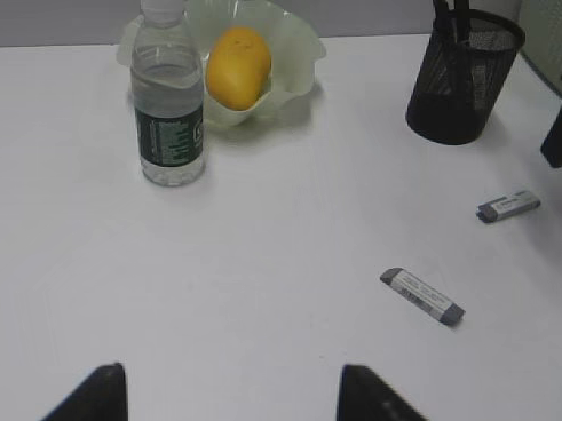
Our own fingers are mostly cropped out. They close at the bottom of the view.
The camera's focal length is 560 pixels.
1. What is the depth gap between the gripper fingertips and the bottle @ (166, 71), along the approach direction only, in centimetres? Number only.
35.0
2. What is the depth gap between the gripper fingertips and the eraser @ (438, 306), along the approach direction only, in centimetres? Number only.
27.7
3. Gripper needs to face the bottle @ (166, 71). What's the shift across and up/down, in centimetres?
left by 4.4 / up by 4.9
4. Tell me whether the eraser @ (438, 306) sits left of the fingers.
nope
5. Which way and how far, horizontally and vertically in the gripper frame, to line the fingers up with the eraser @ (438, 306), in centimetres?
right by 15.9 / down by 11.3
